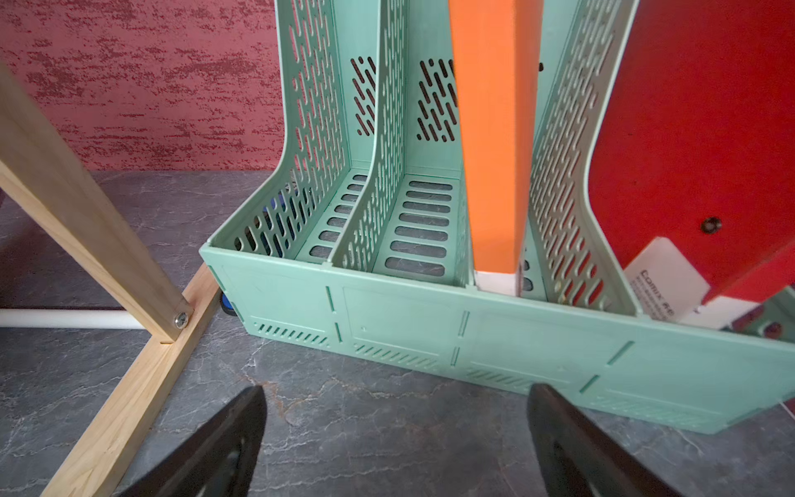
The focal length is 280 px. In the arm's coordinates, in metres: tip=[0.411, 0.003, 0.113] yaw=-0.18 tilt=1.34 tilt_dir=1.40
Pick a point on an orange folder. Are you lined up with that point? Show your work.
Orange folder: at (495, 150)
Going straight down, the gripper lands at: (399, 485)
Gap right in the picture ~ 0.040 m
Gap up in the picture ~ 0.060 m
Picture right, in the arm's axes = (cos(yaw), sin(yaw)) = (cos(-0.18), sin(-0.18)) = (0.984, -0.179)
Picture up, in the arm's axes = (-sin(yaw), cos(yaw)) = (0.179, 0.984)
Move = gap right * picture right + gap up * picture up = 0.040 * (0.984, -0.179) + 0.060 * (0.179, 0.984) = (0.050, 0.052) m
Goal = tip + move = (0.411, 0.003) + (0.050, 0.052) = (0.461, 0.055) m
Length of the move = sqrt(0.050**2 + 0.052**2) = 0.072 m
Lined up (within 0.02 m)? 0.072 >= 0.02, so no
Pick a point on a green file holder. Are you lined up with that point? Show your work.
Green file holder: at (387, 310)
Going straight down, the gripper lands at: (399, 485)
Gap right in the picture ~ -0.005 m
Gap up in the picture ~ 0.063 m
Picture right, in the arm's axes = (cos(yaw), sin(yaw)) = (cos(-0.18), sin(-0.18)) = (0.984, -0.179)
Picture up, in the arm's axes = (-sin(yaw), cos(yaw)) = (0.179, 0.984)
Move = gap right * picture right + gap up * picture up = -0.005 * (0.984, -0.179) + 0.063 * (0.179, 0.984) = (0.006, 0.063) m
Goal = tip + move = (0.411, 0.003) + (0.006, 0.063) = (0.417, 0.066) m
Length of the move = sqrt(0.006**2 + 0.063**2) = 0.063 m
Lined up (within 0.02 m)? 0.063 >= 0.02, so no
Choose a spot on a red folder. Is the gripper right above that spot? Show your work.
Red folder: at (697, 129)
Going straight down, the gripper lands at: (399, 485)
Gap right in the picture ~ 0.165 m
Gap up in the picture ~ 0.111 m
Picture right, in the arm's axes = (cos(yaw), sin(yaw)) = (cos(-0.18), sin(-0.18)) = (0.984, -0.179)
Picture up, in the arm's axes = (-sin(yaw), cos(yaw)) = (0.179, 0.984)
Move = gap right * picture right + gap up * picture up = 0.165 * (0.984, -0.179) + 0.111 * (0.179, 0.984) = (0.182, 0.080) m
Goal = tip + move = (0.411, 0.003) + (0.182, 0.080) = (0.593, 0.083) m
Length of the move = sqrt(0.182**2 + 0.080**2) = 0.199 m
Lined up (within 0.02 m)? 0.199 >= 0.02, so no
